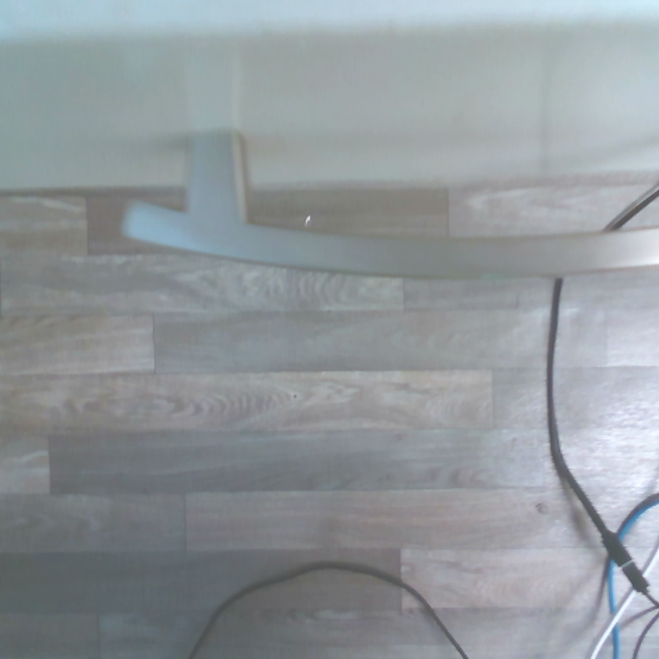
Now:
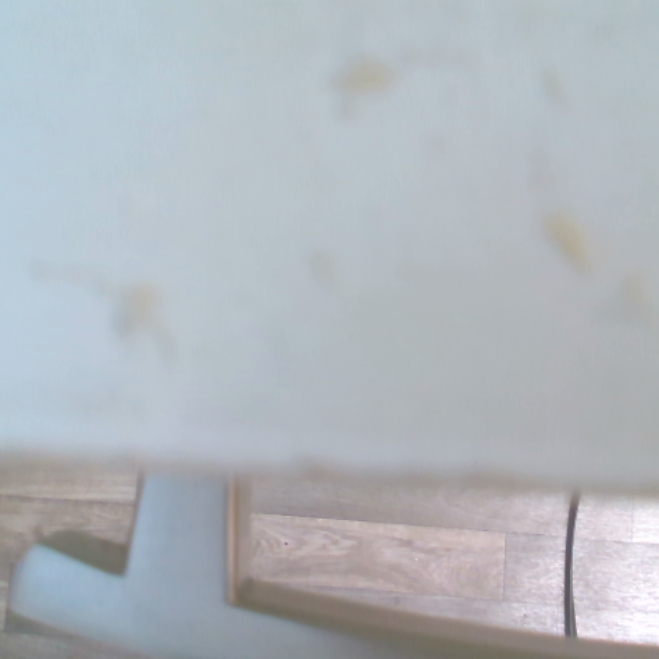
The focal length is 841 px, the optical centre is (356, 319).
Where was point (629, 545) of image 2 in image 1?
[604, 370]
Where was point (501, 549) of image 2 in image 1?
[489, 384]
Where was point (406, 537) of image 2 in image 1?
[403, 381]
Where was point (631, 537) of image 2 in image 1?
[606, 362]
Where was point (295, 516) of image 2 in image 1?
[301, 371]
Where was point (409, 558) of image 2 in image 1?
[407, 399]
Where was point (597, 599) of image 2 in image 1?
[577, 420]
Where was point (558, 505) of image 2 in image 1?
[538, 340]
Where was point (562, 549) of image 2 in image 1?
[544, 379]
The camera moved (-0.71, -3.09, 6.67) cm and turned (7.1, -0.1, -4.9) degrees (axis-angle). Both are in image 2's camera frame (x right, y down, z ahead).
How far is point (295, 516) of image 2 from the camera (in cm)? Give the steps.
Match in image 1: (301, 371)
Lens distortion: small
Without the rotation = (301, 371) rotated by (-7.1, 0.1, 4.9) degrees = (293, 472)
Parallax in y = 472 − 516 = -44 px
Pixels from centre = 472 − 319 = 153 px
Depth = (focal length × move down − pixels from centre × move ahead) ÷ parallax = (841 × (-3.09) − 153 × 6.67) ÷ (-44) = (-2598.69 − 1020.51) ÷ (-44) = -3619.2 ÷ (-44) = 82.3 cm
